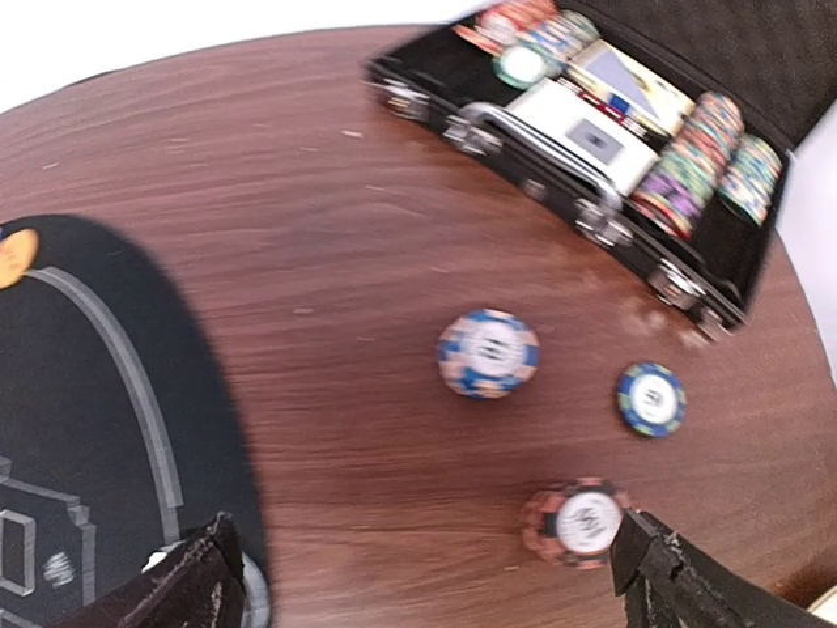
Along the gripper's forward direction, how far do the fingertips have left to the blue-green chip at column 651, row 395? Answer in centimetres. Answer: 11.2
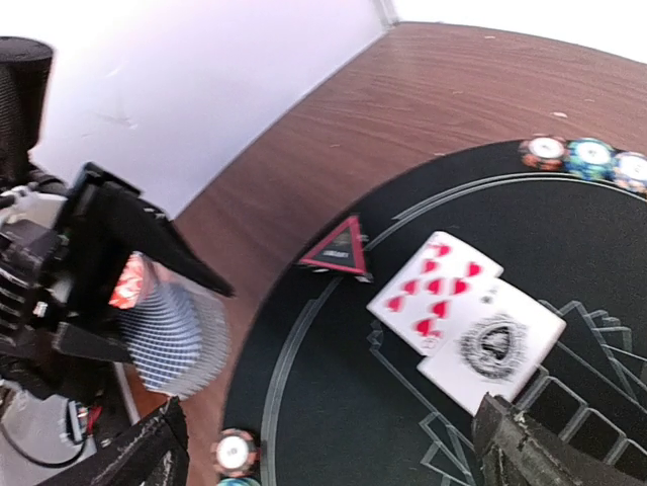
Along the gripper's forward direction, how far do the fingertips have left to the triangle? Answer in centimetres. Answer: 19.8
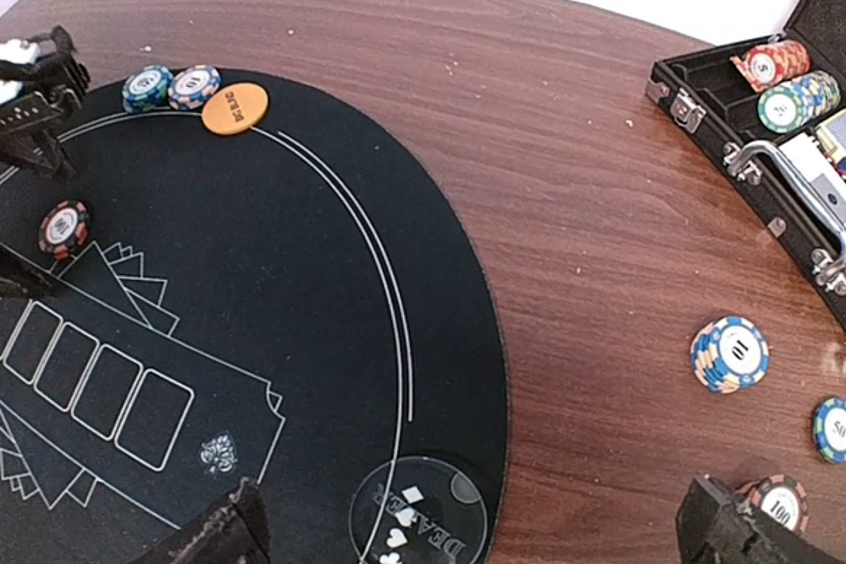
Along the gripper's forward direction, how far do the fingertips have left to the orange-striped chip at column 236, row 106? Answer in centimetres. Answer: 25.7
